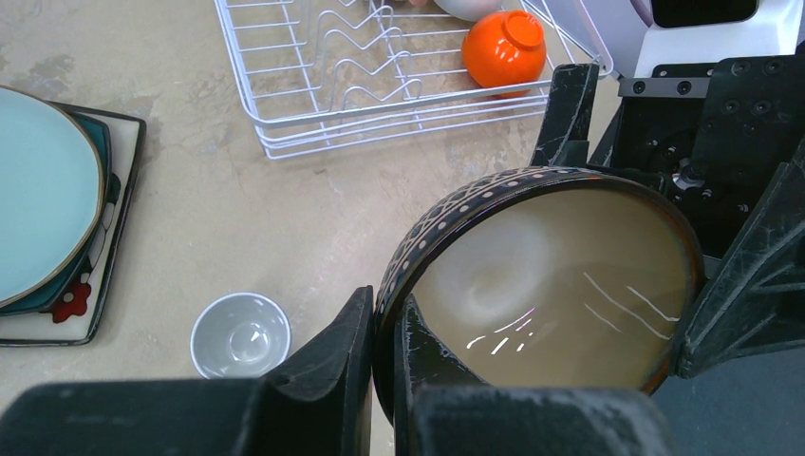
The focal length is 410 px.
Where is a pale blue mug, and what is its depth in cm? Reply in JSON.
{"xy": [238, 334], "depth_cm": 32.8}
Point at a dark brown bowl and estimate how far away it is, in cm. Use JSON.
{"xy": [552, 276], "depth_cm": 16.8}
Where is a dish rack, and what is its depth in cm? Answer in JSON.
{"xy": [285, 96], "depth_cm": 46.2}
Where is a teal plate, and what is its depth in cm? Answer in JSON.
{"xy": [37, 189], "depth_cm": 33.3}
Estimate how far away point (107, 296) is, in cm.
35.6
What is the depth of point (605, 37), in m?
0.65
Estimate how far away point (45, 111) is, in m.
0.34
